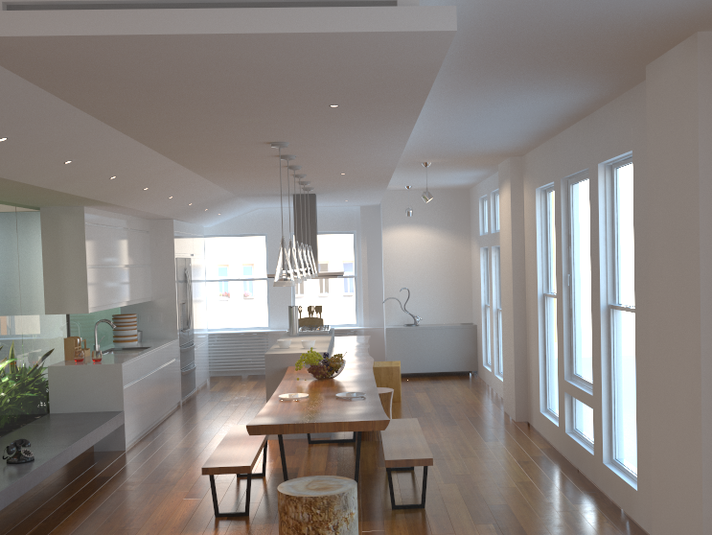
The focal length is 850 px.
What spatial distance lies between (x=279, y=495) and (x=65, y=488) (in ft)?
8.55

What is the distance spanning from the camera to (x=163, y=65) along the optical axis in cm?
359

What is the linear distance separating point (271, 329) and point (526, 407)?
5.41m

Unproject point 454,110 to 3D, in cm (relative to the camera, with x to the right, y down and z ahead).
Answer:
(68, -107, 584)

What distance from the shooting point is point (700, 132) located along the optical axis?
3.87m

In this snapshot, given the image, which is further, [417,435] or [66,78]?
[417,435]

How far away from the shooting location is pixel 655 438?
14.8 feet

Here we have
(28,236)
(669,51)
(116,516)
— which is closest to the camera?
(669,51)

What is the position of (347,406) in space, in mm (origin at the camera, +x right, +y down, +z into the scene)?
(-58, 952, 5820)

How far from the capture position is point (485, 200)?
11.5 m

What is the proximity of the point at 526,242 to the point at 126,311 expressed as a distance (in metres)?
4.98

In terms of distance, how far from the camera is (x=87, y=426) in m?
7.25

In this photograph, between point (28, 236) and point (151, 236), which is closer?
point (28, 236)

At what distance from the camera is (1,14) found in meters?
3.11

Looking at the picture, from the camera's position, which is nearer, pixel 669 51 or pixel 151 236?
pixel 669 51

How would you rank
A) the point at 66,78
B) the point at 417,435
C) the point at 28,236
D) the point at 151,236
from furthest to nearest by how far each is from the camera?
the point at 151,236 → the point at 28,236 → the point at 417,435 → the point at 66,78

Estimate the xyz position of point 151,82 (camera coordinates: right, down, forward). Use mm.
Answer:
(-917, -829, 3923)

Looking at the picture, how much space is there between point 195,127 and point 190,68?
159cm

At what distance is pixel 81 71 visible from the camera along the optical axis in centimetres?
368

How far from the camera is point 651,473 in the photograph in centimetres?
494

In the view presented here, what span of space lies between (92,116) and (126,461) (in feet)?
12.4

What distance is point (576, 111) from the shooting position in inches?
235

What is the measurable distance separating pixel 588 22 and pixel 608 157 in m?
2.13
